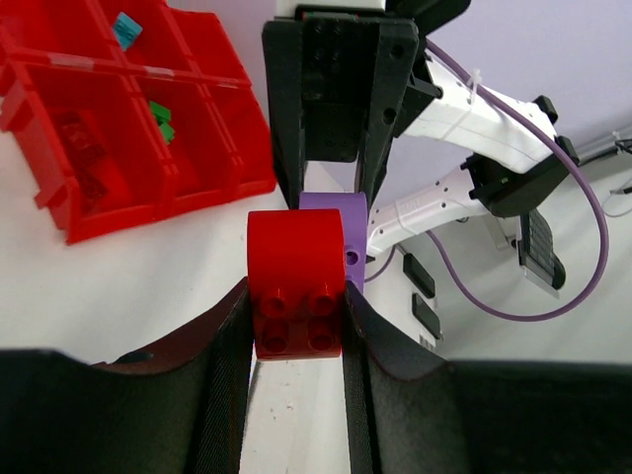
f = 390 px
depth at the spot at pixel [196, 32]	0.638 metres
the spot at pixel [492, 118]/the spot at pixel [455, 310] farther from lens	The spot at pixel [455, 310]
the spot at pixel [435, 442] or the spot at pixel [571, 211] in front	The spot at pixel [435, 442]
